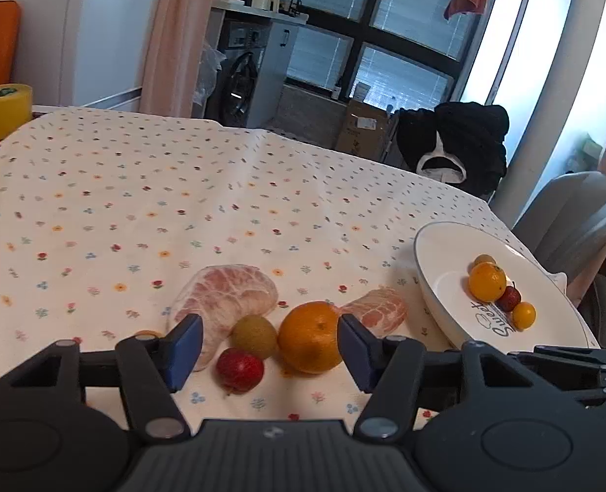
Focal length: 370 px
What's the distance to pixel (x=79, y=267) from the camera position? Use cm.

20.9 cm

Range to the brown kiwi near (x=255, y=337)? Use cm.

19.7 cm

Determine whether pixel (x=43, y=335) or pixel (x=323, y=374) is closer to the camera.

pixel (x=43, y=335)

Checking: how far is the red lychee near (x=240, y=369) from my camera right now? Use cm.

17.6 cm

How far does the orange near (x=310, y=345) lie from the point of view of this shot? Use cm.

19.2 cm

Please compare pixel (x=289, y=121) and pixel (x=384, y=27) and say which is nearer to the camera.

pixel (x=384, y=27)

